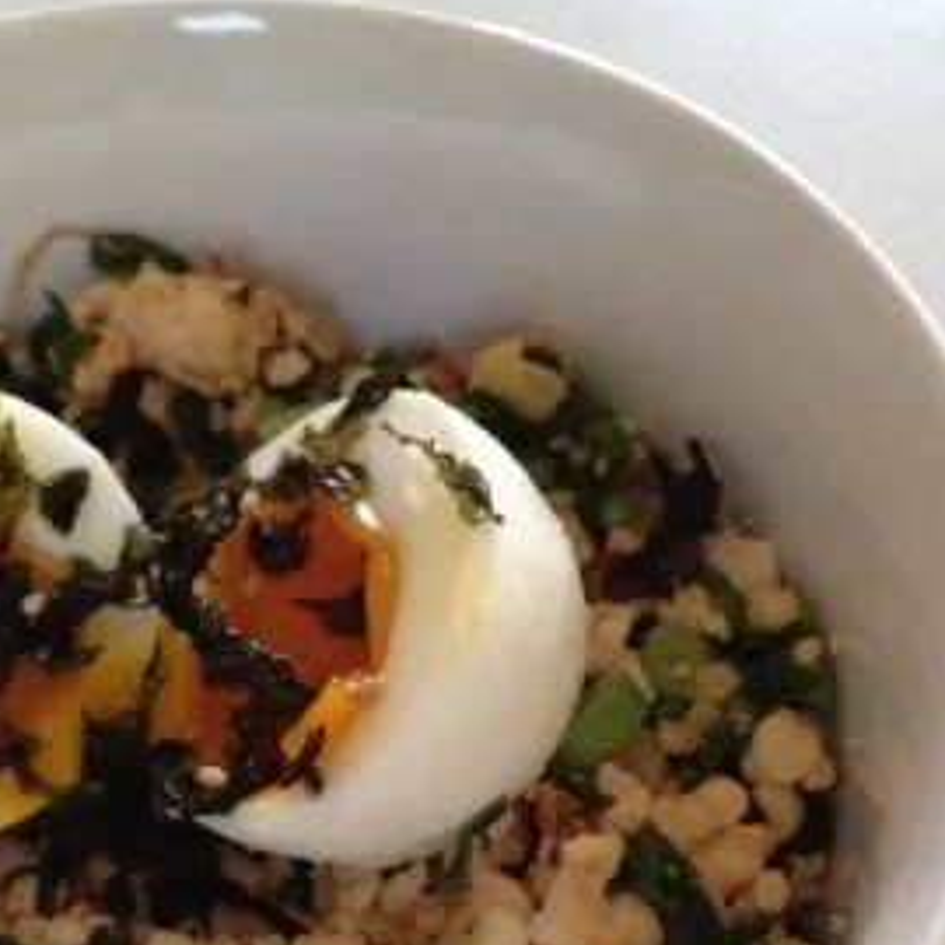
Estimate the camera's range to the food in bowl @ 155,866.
Somewhere near 31.1 cm.
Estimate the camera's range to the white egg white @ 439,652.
Somewhere near 29.3 cm.
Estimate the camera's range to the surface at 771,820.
Somewhere near 31.0 cm.
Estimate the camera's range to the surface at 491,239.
Somewhere near 32.8 cm.
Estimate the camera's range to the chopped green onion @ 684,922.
Somewhere near 30.3 cm.
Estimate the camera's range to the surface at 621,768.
Somewhere near 31.3 cm.
